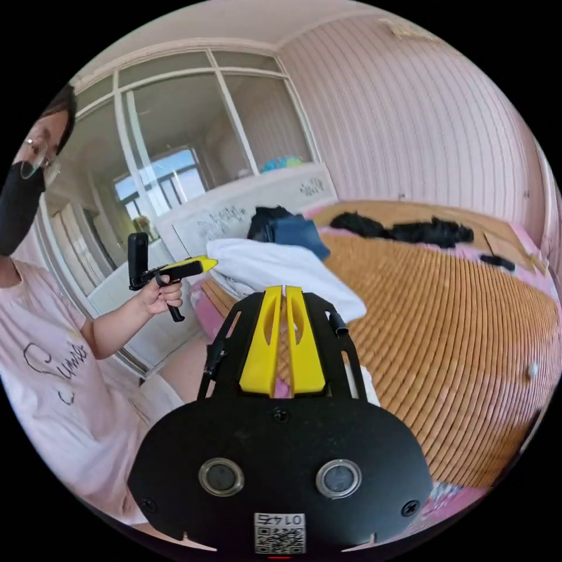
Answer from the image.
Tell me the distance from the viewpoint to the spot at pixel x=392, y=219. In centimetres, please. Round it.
105 cm.
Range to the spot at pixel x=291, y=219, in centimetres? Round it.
80 cm.
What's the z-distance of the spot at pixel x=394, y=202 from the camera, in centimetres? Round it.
137 cm.
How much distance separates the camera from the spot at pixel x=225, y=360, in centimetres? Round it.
7 cm.
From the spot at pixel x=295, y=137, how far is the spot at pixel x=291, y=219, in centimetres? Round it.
156 cm.
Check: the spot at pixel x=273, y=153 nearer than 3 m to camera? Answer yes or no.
Yes.
